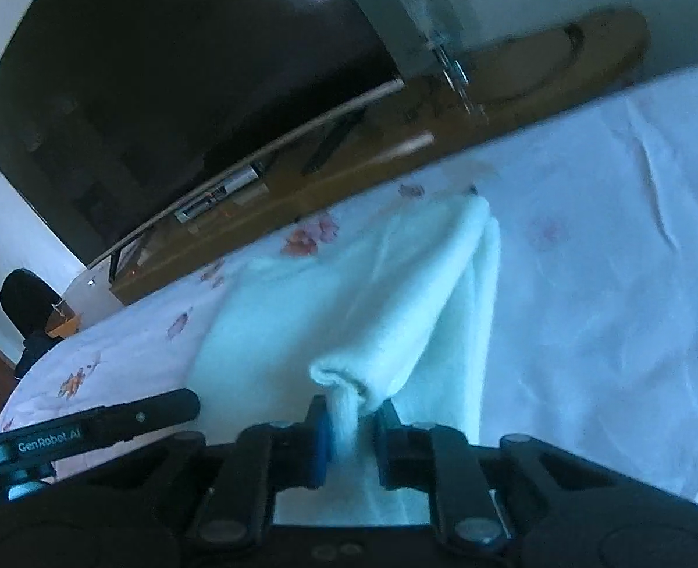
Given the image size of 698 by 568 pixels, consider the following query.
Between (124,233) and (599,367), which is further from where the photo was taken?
(124,233)

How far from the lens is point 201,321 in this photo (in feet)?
1.27

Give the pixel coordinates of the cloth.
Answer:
(363,316)

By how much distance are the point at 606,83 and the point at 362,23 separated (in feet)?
1.37

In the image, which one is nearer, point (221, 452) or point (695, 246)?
point (221, 452)

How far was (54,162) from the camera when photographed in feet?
3.26

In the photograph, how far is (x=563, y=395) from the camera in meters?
0.16

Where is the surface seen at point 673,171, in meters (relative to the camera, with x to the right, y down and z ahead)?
(0.197, -0.071, 0.205)

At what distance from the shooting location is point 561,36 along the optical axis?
2.266ft

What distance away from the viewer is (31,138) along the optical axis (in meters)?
0.94

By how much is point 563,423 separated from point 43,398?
670mm

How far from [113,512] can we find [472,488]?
0.06m

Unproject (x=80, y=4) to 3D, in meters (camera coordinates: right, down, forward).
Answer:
(-0.579, -0.615, 0.667)

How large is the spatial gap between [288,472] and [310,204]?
2.364ft

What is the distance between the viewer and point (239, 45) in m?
0.73

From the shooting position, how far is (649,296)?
0.546 ft

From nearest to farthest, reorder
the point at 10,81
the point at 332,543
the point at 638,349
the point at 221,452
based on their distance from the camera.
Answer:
1. the point at 332,543
2. the point at 221,452
3. the point at 638,349
4. the point at 10,81

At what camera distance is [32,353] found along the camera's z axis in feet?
6.17
